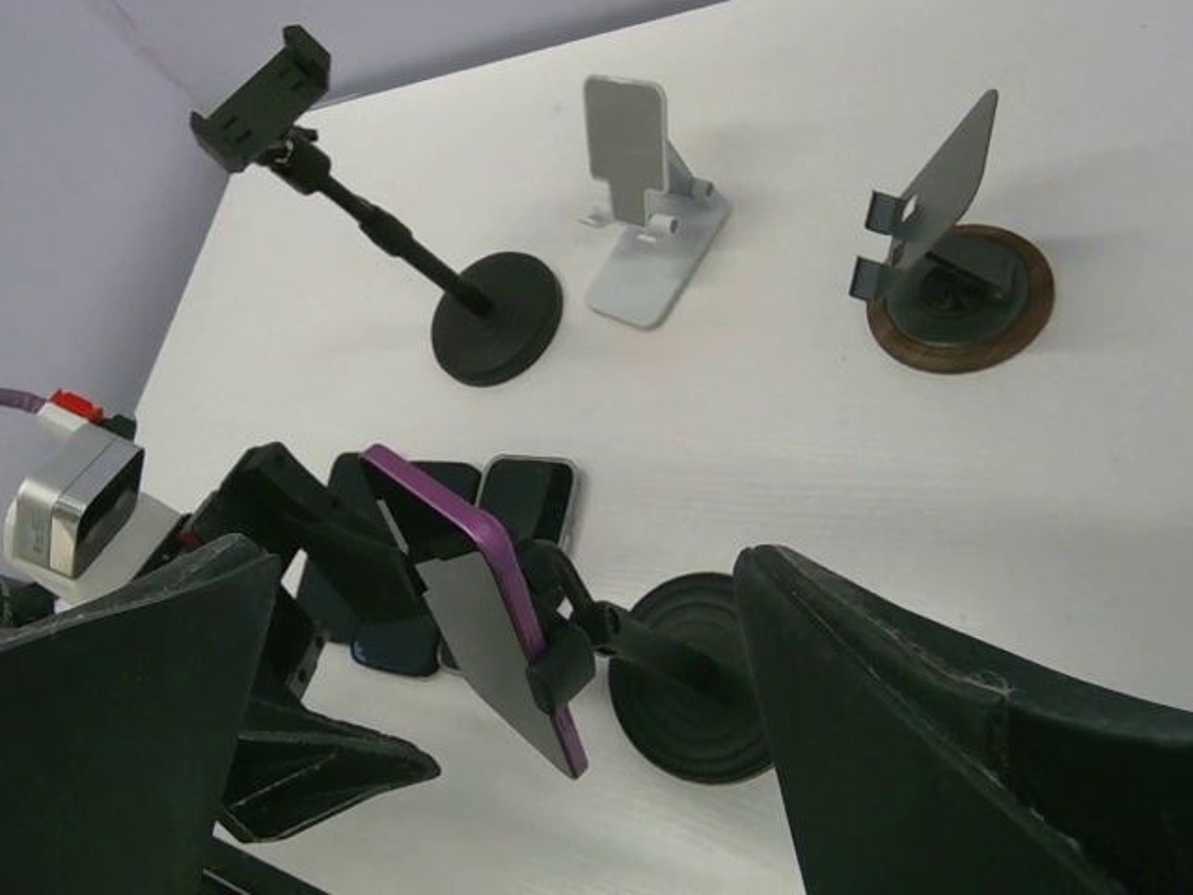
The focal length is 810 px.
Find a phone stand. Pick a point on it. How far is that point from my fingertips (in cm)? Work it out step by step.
Where the fingertips would meet: at (502, 542), depth ≈ 14.9 cm
Phone stand: at (651, 166), depth ≈ 49.6 cm
Forward = object depth − fingertip depth = 49.6 − 14.9 = 34.7 cm
Right of the fingertips ≈ 8.6 cm
Down from the fingertips ≈ -18.9 cm
Total distance = √(forward² + right² + down²) = √(34.7² + 8.6² + (-18.9)²) = 40.4 cm
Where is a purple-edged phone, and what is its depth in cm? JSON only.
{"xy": [459, 541], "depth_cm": 23.1}
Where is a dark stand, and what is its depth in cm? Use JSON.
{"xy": [496, 316], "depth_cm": 60.8}
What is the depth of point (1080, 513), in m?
0.386
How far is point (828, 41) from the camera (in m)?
0.568
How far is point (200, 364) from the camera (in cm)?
81.9
